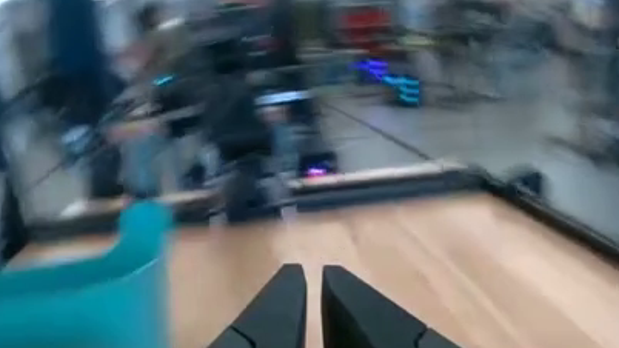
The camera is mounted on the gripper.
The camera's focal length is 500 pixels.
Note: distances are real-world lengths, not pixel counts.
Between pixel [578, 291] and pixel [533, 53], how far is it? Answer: Approximately 380.6 cm.
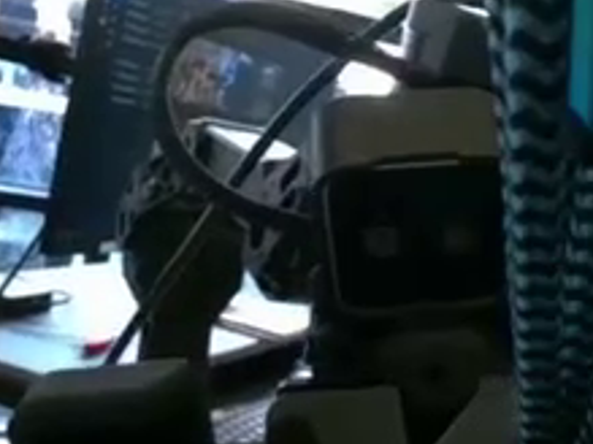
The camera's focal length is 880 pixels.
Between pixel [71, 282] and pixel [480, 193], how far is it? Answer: Approximately 129.6 cm.
